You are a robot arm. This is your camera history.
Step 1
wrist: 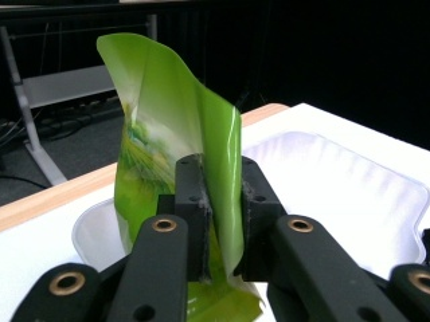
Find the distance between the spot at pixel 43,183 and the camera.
1.30 m, roughly.
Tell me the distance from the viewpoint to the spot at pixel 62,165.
Looks like 1.41 m.
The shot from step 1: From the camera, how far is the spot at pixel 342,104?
Its depth is about 1.37 m.
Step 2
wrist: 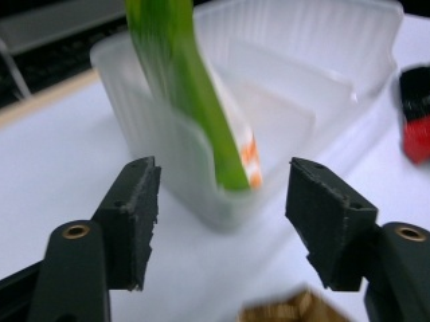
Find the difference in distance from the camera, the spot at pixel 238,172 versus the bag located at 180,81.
It's 0.03 m farther away.
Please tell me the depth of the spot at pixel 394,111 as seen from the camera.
About 0.30 m from the camera.
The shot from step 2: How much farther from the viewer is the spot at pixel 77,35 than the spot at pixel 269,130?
It's 1.62 m farther away.
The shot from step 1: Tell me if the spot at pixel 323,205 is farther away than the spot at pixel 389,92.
No
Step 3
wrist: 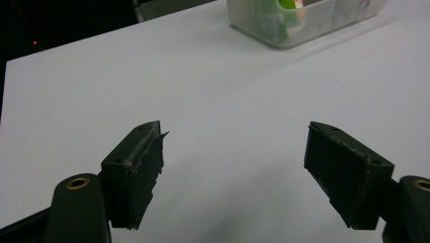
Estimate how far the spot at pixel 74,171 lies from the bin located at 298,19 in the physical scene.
Around 0.27 m.
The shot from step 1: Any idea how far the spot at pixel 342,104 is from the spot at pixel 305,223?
About 1.43 m.
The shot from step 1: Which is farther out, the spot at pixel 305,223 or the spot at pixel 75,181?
That would be the spot at pixel 75,181.
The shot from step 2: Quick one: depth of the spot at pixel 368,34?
Roughly 0.27 m from the viewpoint.
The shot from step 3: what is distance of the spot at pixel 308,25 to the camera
Its depth is about 0.27 m.
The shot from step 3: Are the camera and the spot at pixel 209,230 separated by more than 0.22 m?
No
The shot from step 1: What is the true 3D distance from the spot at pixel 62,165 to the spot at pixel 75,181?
About 1.21 m, straight-line.
